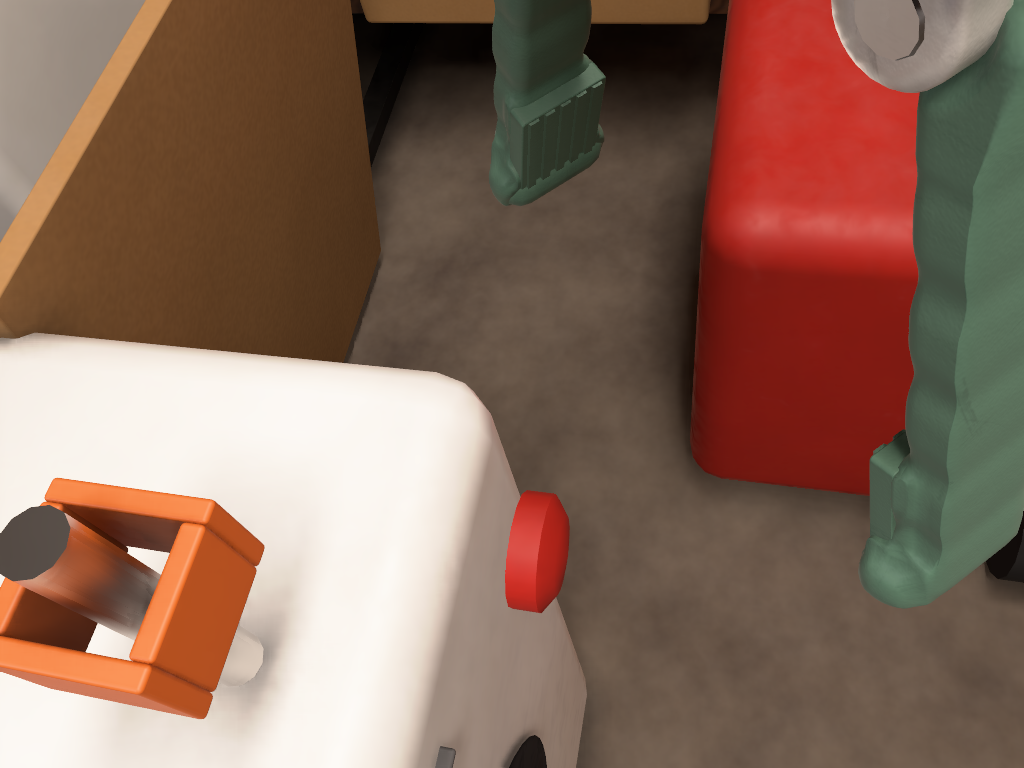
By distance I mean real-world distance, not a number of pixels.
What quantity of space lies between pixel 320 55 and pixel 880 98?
0.65m

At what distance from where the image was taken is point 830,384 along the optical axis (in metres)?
0.99

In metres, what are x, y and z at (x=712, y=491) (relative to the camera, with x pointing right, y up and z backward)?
(0.309, -0.166, -1.354)

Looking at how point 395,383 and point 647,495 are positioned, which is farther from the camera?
point 647,495

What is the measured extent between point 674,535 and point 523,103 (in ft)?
3.87

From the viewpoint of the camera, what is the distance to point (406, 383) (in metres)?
0.53

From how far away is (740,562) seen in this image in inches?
50.89

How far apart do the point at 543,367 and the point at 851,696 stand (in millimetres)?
688

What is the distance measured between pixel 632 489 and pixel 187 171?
0.84 meters

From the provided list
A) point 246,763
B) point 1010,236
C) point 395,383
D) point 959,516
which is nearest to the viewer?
point 1010,236

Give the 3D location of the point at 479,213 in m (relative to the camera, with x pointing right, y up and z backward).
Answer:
(-0.063, 0.333, -1.712)

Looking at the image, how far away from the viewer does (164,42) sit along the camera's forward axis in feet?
2.31

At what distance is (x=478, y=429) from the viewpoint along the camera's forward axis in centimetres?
52.0

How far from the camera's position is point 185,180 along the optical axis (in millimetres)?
790

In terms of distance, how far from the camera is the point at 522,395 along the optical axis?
149.1 cm

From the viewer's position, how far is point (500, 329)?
1.57m

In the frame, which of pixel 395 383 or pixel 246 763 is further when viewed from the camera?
pixel 395 383

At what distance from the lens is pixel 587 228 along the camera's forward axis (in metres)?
1.65

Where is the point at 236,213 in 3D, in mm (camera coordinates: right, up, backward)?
(-289, 179, -921)

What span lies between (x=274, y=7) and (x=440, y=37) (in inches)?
45.65

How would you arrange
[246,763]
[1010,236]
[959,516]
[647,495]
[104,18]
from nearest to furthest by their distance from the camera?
1. [1010,236]
2. [959,516]
3. [246,763]
4. [104,18]
5. [647,495]

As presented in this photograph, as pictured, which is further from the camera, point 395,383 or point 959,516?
point 395,383

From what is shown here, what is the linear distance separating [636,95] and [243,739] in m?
1.63
